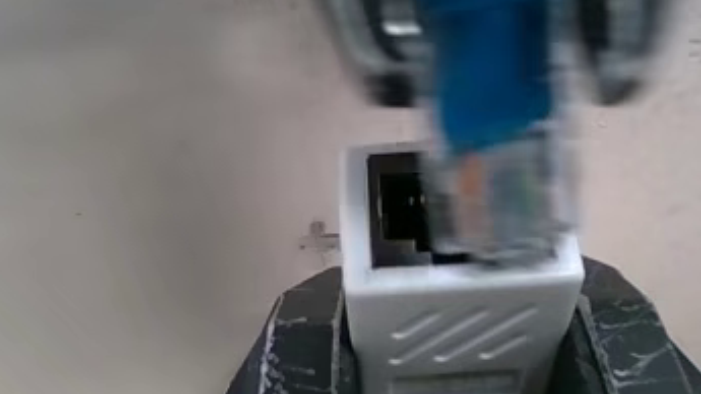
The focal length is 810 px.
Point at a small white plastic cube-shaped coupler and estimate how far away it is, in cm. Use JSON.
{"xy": [456, 340], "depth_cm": 7.5}
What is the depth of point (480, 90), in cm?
6.3
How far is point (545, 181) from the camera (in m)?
0.066
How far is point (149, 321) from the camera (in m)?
0.102
